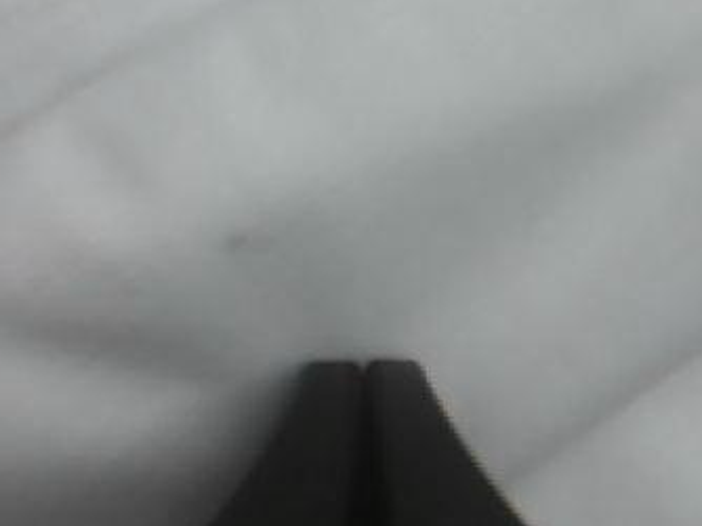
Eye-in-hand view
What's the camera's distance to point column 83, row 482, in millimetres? 119 mm.
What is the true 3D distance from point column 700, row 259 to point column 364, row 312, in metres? The distance is about 0.047 m.
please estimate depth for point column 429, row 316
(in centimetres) It's about 13.0 cm away.
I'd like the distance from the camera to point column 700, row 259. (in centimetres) I'd estimate 13.9 cm.
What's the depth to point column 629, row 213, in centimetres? Around 13.5 cm.
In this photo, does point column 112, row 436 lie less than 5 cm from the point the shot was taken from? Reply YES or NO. NO
